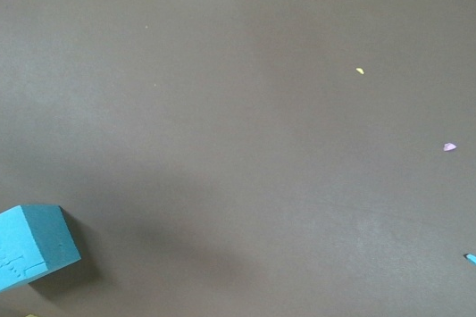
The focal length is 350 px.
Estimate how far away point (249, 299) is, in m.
0.334
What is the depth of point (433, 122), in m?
0.327
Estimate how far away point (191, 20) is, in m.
0.335
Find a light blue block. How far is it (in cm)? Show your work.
Pixel: (26, 243)
Opposite edges: (3, 212), (32, 281)
Apparent span = sqrt((32 - 3)^2 + (281 - 212)^2) = 75 px
Physical span: about 6.1 cm
Distance = focal length * physical span / apparent span = 350 * 6.1 / 75 = 28.5 cm
